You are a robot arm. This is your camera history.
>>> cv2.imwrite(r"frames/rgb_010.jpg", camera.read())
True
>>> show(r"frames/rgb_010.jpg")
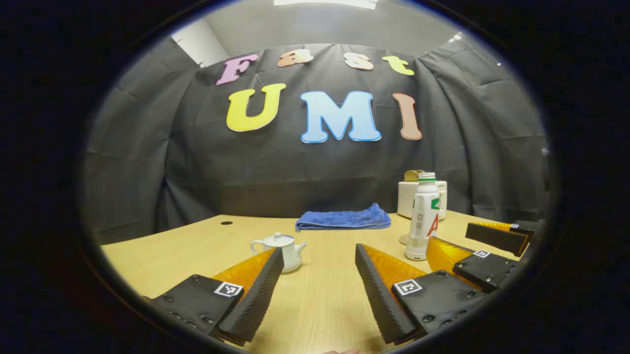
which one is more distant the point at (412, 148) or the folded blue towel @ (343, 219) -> point at (412, 148)
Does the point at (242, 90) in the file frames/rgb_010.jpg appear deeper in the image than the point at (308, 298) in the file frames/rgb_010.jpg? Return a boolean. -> True
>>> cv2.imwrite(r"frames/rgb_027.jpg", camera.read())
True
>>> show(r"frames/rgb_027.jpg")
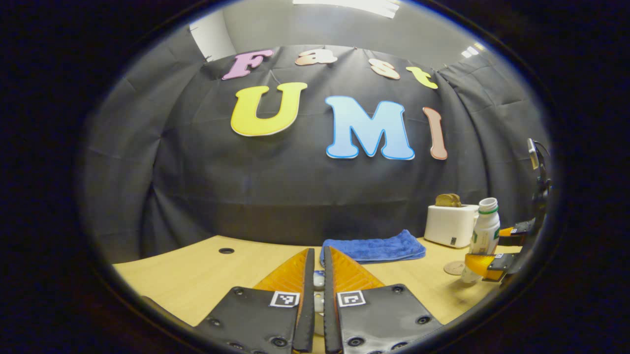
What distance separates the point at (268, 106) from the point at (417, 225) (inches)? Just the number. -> 35.0
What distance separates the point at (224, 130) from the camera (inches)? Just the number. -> 22.4
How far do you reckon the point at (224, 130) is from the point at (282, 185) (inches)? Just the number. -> 15.2
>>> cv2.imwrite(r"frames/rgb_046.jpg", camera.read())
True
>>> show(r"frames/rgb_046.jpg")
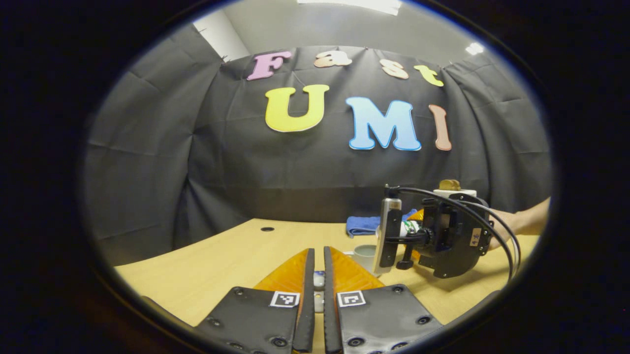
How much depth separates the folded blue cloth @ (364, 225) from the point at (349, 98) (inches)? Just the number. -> 5.2
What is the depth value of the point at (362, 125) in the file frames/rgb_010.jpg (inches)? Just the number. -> 27.2
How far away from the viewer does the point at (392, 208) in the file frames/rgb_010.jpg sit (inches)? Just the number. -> 27.6
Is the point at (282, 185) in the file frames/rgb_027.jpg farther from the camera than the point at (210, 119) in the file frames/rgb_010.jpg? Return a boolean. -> False
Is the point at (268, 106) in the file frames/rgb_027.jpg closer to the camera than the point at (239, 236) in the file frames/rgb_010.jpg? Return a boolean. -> False
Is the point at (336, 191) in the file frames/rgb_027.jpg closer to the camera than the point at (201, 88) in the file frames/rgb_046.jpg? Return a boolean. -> True
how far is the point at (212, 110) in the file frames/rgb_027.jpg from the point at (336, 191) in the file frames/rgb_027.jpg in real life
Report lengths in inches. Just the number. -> 28.7
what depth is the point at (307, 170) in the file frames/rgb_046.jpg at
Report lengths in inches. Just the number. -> 28.1
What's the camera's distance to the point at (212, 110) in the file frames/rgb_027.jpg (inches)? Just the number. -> 22.6
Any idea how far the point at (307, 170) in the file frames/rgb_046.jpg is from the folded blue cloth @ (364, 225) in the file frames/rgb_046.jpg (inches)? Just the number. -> 14.6
